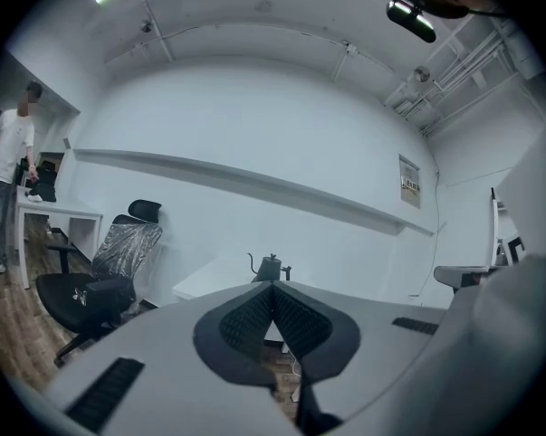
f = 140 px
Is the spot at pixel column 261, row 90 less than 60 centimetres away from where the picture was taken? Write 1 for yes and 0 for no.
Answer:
0
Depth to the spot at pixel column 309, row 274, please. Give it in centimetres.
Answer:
110.5
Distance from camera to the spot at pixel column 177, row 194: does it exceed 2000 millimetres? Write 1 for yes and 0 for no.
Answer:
0
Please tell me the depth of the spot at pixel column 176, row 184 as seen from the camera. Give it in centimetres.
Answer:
104.1
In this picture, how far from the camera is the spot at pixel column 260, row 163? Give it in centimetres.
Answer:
95.4
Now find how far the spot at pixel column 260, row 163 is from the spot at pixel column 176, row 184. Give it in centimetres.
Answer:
77.7
